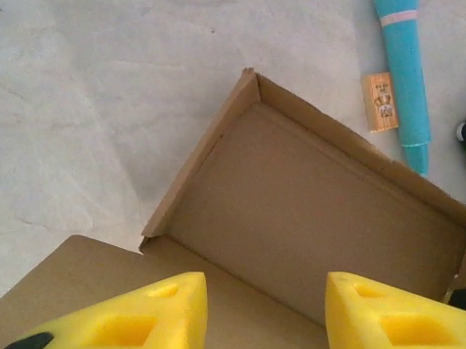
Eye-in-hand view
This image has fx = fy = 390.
pixel of the small tan wooden block: 380,102
